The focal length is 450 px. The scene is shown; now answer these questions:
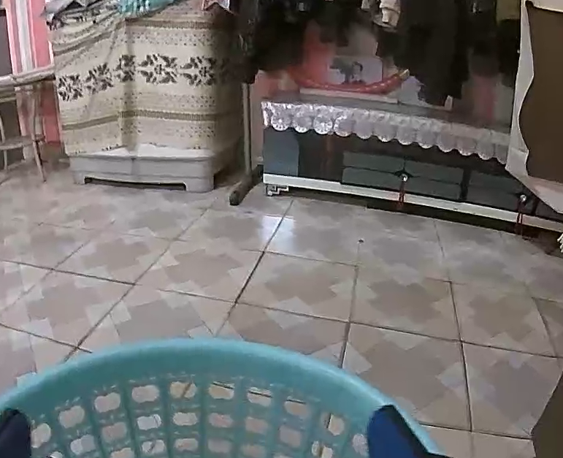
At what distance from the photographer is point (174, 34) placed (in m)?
1.62

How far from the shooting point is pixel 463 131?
64.01 inches

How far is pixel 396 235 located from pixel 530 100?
0.69 meters

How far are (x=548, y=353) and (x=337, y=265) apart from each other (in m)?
0.69

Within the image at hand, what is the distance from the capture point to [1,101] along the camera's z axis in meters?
2.12

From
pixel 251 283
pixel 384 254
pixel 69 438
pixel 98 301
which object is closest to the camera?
pixel 69 438

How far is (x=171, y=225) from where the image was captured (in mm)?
1589

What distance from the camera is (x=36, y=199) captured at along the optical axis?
182.7cm

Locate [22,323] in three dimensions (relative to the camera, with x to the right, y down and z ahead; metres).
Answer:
(-0.668, 0.236, 1.011)

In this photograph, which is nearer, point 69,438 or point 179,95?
point 69,438

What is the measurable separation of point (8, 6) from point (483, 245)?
9.226 ft

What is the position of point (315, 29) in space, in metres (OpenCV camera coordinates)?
(0.178, -0.883, 1.866)

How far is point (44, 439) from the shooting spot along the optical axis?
0.20 m

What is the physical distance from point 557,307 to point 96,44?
197.3 centimetres

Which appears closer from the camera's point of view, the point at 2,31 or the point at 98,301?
the point at 98,301

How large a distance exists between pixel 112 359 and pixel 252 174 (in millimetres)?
1842

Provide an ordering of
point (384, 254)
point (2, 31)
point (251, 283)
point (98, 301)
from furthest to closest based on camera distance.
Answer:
point (2, 31) > point (384, 254) > point (251, 283) > point (98, 301)

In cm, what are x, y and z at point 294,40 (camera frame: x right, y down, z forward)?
(8.1, -79.3, 178.9)

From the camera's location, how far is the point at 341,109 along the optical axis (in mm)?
1715

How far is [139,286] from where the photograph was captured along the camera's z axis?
120.7cm

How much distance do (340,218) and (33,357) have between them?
1.19m

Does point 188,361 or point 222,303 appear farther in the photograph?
point 222,303

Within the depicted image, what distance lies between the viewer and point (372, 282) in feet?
4.25
